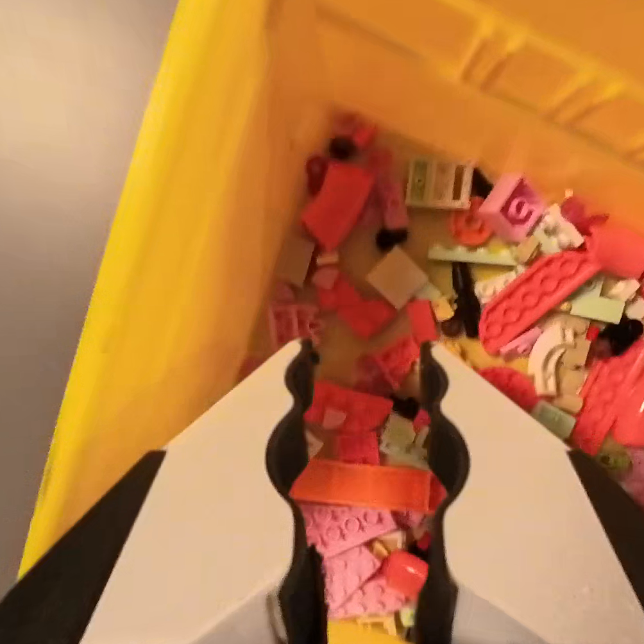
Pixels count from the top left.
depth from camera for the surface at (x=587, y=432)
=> 18.5cm
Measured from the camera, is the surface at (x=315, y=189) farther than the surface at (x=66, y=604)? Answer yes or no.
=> Yes
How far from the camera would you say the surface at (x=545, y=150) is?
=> 15.2cm
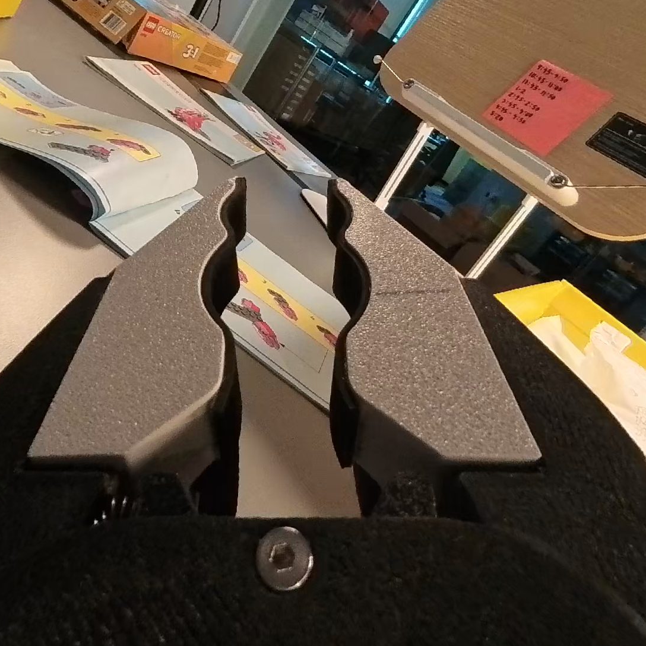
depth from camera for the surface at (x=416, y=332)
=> 8.5cm
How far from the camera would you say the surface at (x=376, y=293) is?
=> 9.3cm
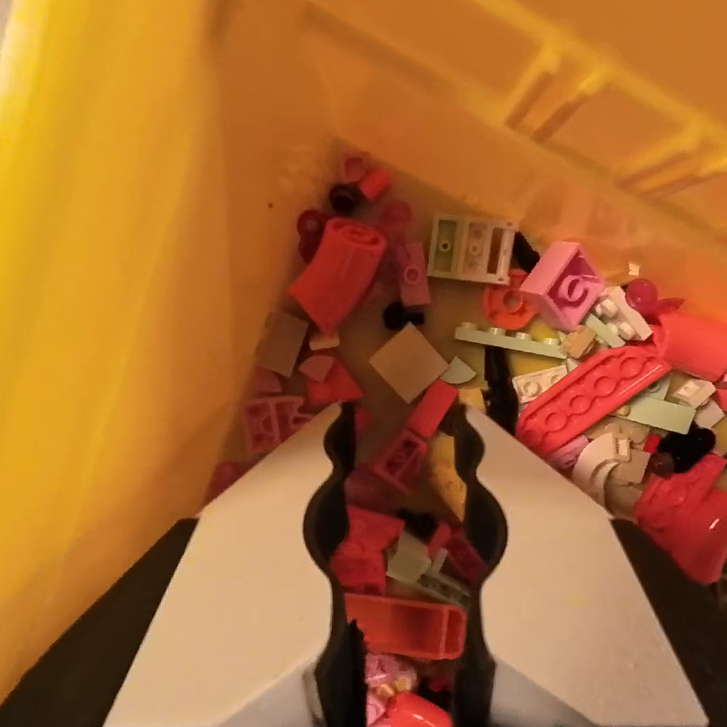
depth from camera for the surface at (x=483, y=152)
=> 12.1cm
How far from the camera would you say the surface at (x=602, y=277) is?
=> 14.6cm
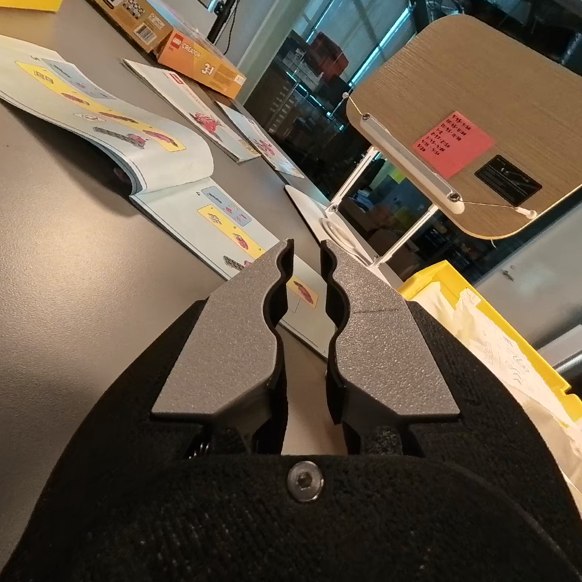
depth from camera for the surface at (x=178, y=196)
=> 26.8cm
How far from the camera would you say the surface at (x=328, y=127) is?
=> 426.9cm
